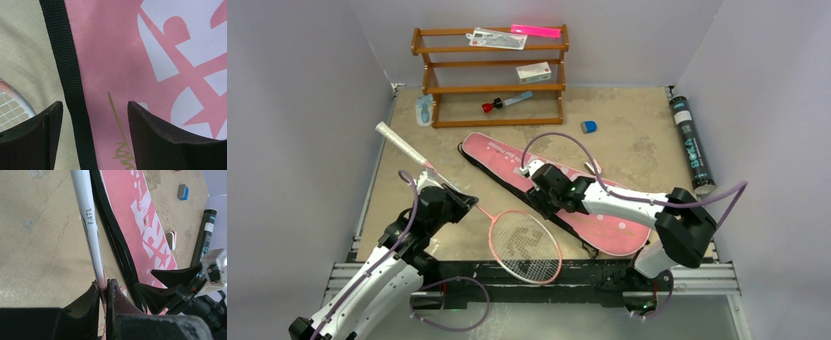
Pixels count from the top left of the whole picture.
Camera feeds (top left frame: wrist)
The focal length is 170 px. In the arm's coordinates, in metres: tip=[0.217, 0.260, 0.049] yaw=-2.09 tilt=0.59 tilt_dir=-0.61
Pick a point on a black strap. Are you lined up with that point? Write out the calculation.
Black strap: at (65, 52)
Where the gripper would land: (94, 97)
Gap right in the image ≈ -0.025 m
Gap up in the image ≈ 0.043 m
Image right, in the arm's axes = (cos(yaw), sin(yaw)) = (cos(-2.09), sin(-2.09)) = (-0.496, -0.868)
Image up, in the arm's axes = (-sin(yaw), cos(yaw)) = (0.868, -0.496)
Move = gap right · image right + gap up · image up = -0.025 · (-0.496, -0.868) + 0.043 · (0.868, -0.496) = (0.050, 0.000) m
Goal = tip + move = (0.217, 0.260) + (0.050, 0.000) = (0.267, 0.260) m
Length of the move = √(0.050² + 0.000²) = 0.050 m
Lined up (within 0.02 m)? 0.050 ≥ 0.02, so no
